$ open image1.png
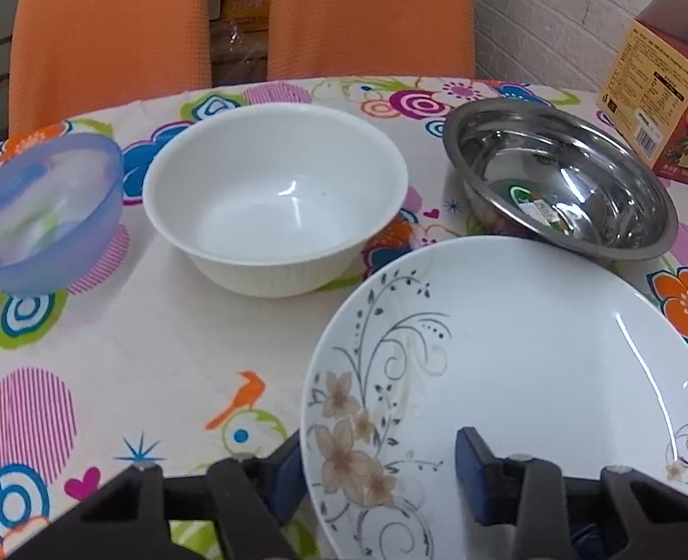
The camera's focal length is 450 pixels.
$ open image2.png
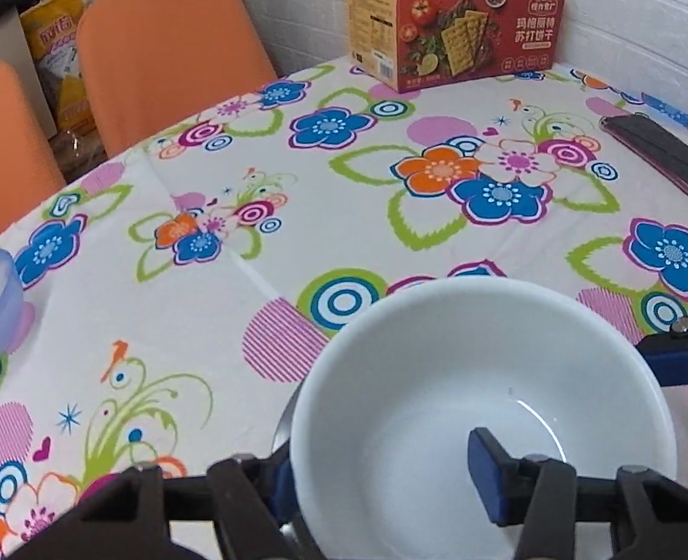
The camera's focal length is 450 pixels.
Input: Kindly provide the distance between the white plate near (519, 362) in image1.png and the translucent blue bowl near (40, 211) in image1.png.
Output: 289 mm
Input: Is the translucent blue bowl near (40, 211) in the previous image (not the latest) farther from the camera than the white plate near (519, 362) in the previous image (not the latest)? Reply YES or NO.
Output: YES
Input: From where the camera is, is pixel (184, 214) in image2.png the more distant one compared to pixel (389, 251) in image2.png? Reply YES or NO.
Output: YES
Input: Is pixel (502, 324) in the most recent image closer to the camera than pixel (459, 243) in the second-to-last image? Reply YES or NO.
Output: YES
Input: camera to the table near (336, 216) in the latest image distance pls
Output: 319 mm
